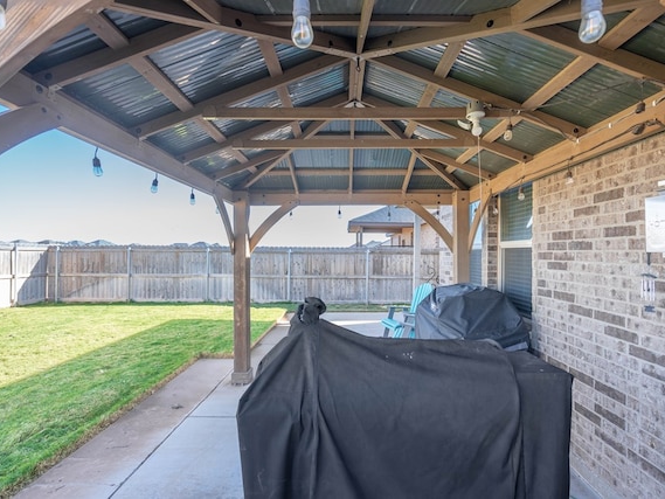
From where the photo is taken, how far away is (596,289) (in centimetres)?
287

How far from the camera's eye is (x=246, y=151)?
460 cm

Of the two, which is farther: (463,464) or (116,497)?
(116,497)

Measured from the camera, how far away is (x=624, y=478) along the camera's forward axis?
2.50m

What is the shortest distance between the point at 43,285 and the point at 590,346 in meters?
14.2

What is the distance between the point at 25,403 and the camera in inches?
173

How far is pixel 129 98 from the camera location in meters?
2.64

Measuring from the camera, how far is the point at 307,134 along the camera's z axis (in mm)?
4276

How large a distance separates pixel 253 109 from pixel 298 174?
255 centimetres

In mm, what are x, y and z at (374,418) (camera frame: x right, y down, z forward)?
(147, 586, 1297)

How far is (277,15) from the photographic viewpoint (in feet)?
6.94

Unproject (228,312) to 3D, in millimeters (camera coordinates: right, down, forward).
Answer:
(-2786, 1700, 10252)

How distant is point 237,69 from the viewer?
9.13ft

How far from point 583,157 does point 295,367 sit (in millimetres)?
2799

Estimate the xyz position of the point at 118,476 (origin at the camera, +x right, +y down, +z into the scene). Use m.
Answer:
(-1.76, 1.88, 3.19)

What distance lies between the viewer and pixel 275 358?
140 cm

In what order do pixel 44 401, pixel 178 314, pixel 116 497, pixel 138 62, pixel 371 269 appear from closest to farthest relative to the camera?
pixel 138 62
pixel 116 497
pixel 44 401
pixel 178 314
pixel 371 269

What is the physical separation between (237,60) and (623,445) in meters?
3.78

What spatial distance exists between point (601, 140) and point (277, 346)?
2.65m

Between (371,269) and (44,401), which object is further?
(371,269)

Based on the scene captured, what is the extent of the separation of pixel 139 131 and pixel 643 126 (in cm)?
348

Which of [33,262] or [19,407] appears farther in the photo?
[33,262]

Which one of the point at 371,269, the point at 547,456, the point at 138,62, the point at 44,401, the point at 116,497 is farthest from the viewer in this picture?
the point at 371,269
